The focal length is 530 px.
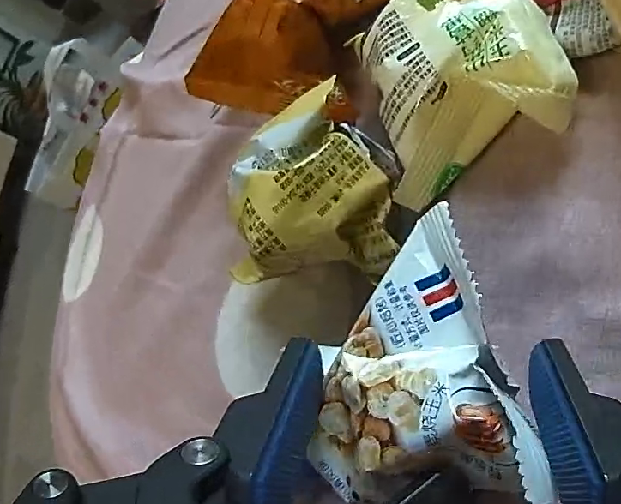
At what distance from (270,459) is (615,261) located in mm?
104

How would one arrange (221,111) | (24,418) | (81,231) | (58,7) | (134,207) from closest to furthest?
(221,111) → (134,207) → (81,231) → (24,418) → (58,7)

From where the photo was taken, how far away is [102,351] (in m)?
0.283

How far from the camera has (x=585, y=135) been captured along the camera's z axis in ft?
0.469

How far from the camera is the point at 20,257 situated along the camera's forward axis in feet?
5.920

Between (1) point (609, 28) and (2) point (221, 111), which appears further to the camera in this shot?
(2) point (221, 111)

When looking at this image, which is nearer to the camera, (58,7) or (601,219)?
(601,219)

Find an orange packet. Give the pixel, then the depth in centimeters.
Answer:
[274, 24], 19.2 centimeters

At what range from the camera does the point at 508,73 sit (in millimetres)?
140

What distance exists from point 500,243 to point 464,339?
4.8cm

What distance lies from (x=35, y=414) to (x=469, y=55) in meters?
1.721

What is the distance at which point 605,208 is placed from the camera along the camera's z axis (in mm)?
133

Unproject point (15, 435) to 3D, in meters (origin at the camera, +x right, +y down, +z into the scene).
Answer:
(-1.057, 0.633, 1.562)

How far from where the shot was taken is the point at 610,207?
132 mm

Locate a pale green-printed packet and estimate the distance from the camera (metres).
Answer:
(472, 67), 0.147 metres

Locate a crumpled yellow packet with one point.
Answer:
(309, 187)

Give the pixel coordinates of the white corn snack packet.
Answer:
(420, 384)

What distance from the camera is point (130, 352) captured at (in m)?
0.264

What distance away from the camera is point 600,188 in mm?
136

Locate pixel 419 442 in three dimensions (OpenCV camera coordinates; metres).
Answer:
(0.023, 0.043, 0.111)

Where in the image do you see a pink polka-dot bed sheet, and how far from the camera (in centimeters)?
[600, 230], 13.2 centimeters

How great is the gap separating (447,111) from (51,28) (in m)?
2.418
